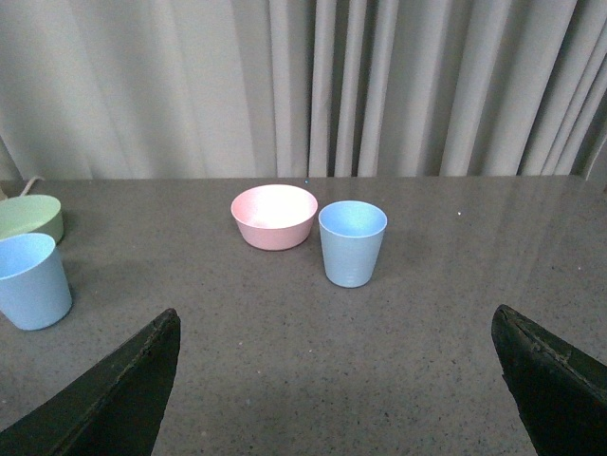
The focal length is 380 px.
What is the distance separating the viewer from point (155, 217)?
593mm

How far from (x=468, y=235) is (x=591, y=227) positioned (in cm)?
19.6

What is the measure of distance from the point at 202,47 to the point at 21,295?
0.435 m

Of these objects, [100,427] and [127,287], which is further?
[127,287]

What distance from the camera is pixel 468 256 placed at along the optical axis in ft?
1.650

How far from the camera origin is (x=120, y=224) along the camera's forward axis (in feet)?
1.886

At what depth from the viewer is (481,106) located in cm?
63.4

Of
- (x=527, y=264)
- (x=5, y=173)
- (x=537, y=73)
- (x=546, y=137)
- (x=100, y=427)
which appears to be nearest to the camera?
(x=100, y=427)

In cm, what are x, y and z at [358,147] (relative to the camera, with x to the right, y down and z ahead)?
(10.3, -15.7, 70.2)

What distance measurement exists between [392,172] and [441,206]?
0.487ft

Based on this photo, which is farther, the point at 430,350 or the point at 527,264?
the point at 527,264

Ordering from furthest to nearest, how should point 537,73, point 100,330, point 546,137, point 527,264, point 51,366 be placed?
point 546,137
point 537,73
point 527,264
point 100,330
point 51,366

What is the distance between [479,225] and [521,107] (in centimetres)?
23.2

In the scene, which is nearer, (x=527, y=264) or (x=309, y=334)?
(x=309, y=334)

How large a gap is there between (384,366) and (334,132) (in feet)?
1.461

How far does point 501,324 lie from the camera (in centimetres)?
9.6

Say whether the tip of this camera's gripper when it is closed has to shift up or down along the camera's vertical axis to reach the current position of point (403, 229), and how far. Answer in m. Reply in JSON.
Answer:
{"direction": "up", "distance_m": 0.027}

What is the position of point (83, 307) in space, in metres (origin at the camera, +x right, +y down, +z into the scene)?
(-0.250, 0.085, 0.426)

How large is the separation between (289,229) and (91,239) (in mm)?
292

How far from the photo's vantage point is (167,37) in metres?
0.592

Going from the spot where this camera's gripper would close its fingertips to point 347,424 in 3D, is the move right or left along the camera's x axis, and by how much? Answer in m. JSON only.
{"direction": "right", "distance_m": 0.029}

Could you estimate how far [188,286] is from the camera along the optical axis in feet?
1.491

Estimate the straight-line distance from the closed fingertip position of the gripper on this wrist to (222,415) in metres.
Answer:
0.266

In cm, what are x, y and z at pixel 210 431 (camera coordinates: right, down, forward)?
(-7.7, 16.3, 30.7)

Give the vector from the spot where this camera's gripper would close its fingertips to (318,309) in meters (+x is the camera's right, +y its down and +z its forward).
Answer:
(0.008, 0.063, 0.323)

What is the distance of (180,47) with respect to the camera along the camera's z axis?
1.954ft

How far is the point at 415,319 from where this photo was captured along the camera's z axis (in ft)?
1.342
